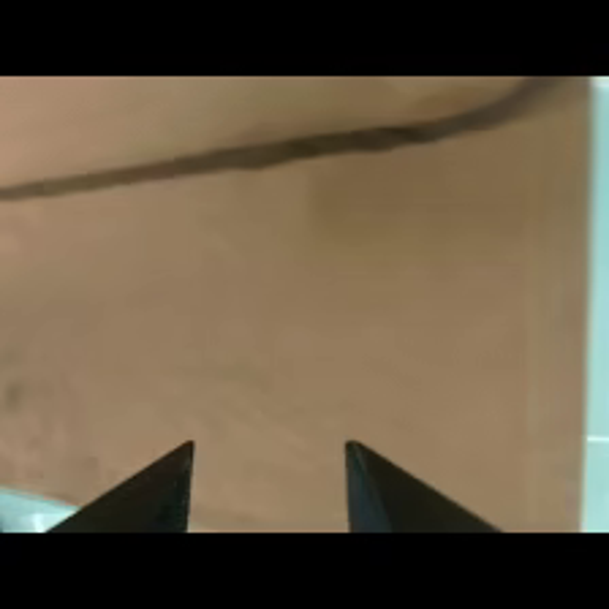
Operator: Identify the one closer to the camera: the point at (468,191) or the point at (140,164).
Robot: That would be the point at (468,191).
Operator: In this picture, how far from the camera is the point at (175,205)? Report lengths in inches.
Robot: Close to 12 inches.
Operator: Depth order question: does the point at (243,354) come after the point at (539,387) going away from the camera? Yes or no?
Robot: yes
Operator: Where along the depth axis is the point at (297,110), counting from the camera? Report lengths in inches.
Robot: The depth is 10 inches.
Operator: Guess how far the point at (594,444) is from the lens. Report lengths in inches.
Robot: I'd estimate 9 inches.
